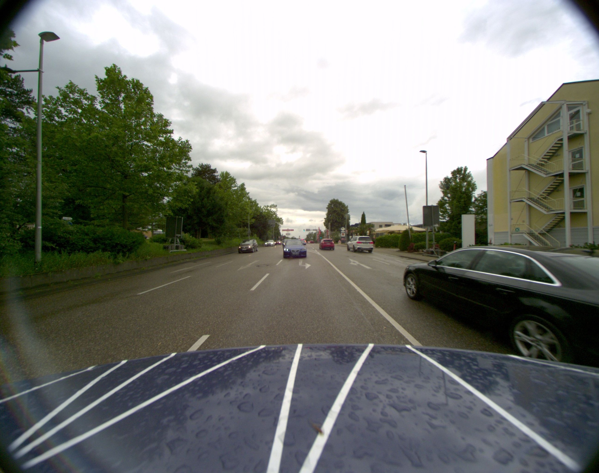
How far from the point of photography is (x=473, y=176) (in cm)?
2910

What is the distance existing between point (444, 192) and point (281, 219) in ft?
154

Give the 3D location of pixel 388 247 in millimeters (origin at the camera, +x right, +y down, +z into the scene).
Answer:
(12496, 1273, 29933)

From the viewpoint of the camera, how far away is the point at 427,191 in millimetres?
17488

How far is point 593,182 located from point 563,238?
187 inches

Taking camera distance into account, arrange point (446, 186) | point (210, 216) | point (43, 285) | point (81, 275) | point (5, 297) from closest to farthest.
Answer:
point (5, 297), point (43, 285), point (81, 275), point (210, 216), point (446, 186)

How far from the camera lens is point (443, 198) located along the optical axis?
3103cm

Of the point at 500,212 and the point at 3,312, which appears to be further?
the point at 500,212

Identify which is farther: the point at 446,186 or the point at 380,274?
the point at 446,186

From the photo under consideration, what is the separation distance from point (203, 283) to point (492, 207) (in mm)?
31616

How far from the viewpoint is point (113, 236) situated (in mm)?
10337

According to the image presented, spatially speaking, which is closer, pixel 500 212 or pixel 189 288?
pixel 189 288

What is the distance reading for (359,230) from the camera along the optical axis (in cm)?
4425

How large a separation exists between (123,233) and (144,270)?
2.23m

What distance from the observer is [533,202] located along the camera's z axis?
1899 cm

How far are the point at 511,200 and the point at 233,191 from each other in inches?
1304

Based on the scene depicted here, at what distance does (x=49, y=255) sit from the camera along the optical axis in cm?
890

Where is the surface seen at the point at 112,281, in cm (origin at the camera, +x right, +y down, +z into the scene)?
(-832, 191, 931)

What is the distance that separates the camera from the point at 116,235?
1048 cm

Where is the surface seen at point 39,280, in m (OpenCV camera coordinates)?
(-8.85, 1.41, 7.13)

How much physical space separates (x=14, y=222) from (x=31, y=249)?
1.19 m

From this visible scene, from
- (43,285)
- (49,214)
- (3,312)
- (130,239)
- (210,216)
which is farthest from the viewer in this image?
(210,216)

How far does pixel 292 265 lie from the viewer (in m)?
12.7
